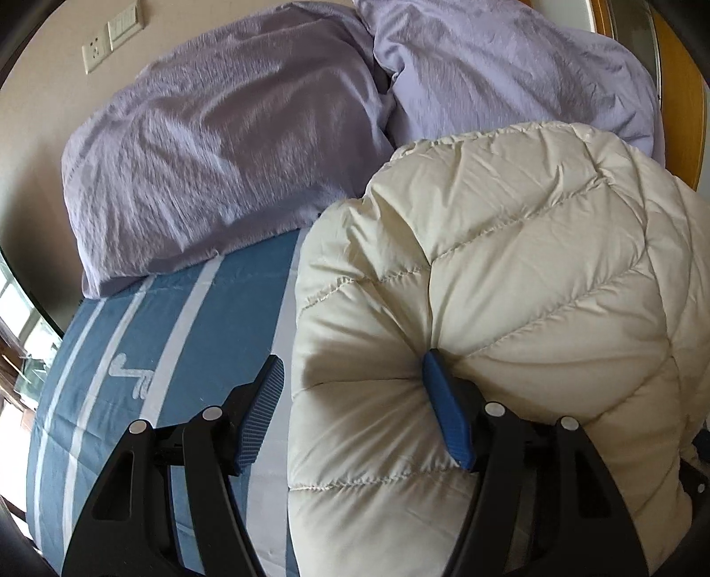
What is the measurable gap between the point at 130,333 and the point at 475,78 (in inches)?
20.20

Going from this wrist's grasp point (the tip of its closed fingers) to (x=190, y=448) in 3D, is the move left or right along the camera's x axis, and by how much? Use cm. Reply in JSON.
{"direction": "left", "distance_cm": 4.3}

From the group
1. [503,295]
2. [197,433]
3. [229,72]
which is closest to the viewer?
[197,433]

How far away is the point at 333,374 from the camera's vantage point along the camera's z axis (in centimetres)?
10.7

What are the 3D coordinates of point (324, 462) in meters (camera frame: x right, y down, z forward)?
(-0.010, 0.060, 0.080)

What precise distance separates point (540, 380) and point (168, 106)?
41.7 centimetres

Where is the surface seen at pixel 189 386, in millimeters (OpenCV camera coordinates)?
(-141, 84, 194)

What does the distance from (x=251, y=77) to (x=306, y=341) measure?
31.1cm

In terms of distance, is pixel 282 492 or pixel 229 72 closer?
pixel 282 492

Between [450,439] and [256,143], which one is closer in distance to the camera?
[450,439]

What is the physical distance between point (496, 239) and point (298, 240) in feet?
0.829

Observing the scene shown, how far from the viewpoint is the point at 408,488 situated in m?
0.069

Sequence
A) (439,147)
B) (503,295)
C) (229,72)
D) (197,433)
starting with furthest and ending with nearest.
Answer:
(229,72) > (439,147) > (503,295) > (197,433)

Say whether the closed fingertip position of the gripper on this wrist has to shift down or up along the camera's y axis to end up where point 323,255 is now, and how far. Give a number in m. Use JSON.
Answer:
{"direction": "up", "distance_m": 0.050}

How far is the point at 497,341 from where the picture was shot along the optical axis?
3.89 inches

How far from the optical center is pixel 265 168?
267mm

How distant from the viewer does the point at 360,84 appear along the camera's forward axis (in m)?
0.266

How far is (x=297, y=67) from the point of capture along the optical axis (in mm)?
243

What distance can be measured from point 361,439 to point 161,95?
16.30 inches

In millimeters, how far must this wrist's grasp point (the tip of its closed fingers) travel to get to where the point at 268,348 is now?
109

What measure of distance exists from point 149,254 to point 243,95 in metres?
0.233

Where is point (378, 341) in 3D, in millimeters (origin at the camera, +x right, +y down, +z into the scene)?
(10, 21, 108)

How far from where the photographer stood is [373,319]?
10.9 centimetres

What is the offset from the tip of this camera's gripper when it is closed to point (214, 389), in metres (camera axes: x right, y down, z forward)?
(-0.112, 0.047, 0.059)

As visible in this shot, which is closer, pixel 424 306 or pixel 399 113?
pixel 424 306

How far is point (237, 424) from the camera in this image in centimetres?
6.9

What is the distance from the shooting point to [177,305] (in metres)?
0.275
